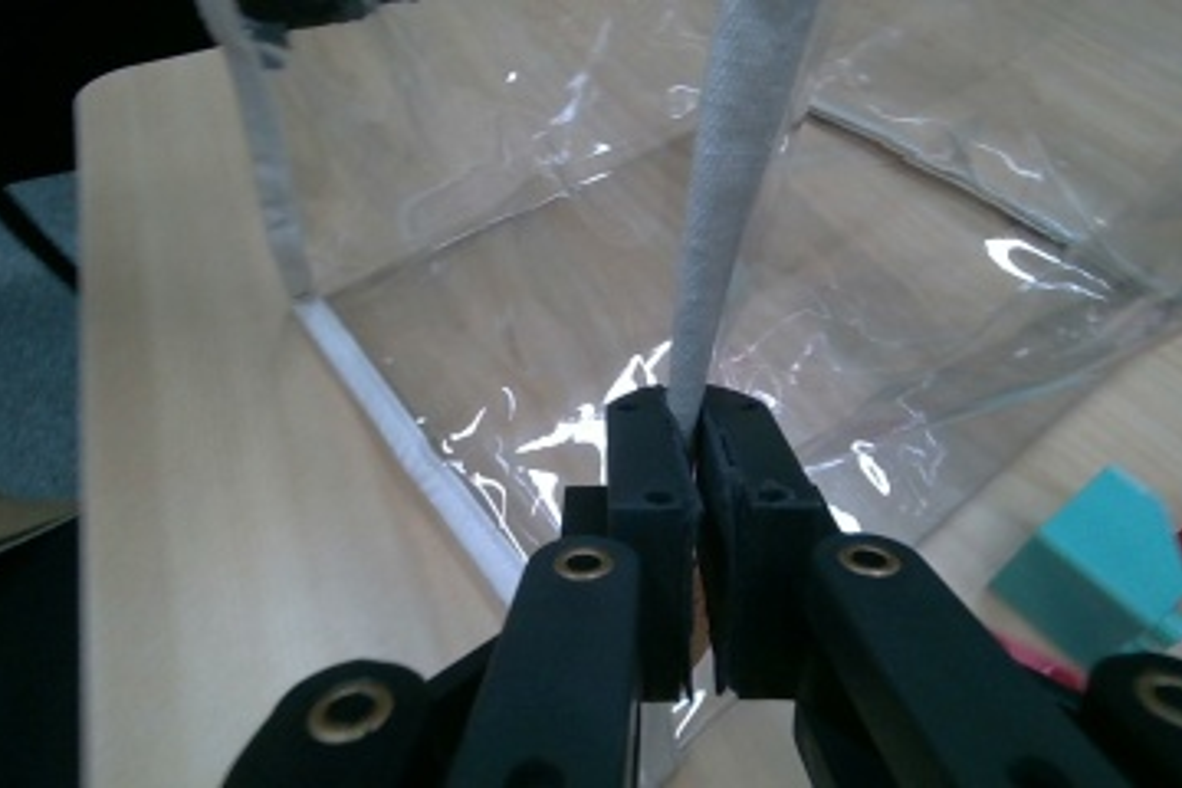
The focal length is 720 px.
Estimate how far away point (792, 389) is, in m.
0.232
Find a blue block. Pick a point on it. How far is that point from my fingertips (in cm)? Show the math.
Where the fingertips would meet: at (675, 436), depth: about 11.2 cm
Blue block: at (1098, 579), depth: about 15.7 cm
Ahead = object depth - fingertip depth = 15.7 - 11.2 = 4.5 cm
Right of the fingertips: about 9.7 cm
Down from the fingertips: about 3.4 cm
Straight-line distance = sqrt(ahead^2 + right^2 + down^2) = sqrt(4.5^2 + 9.7^2 + 3.4^2) = 11.2 cm
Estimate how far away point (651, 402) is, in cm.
10.8
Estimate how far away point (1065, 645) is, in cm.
17.1
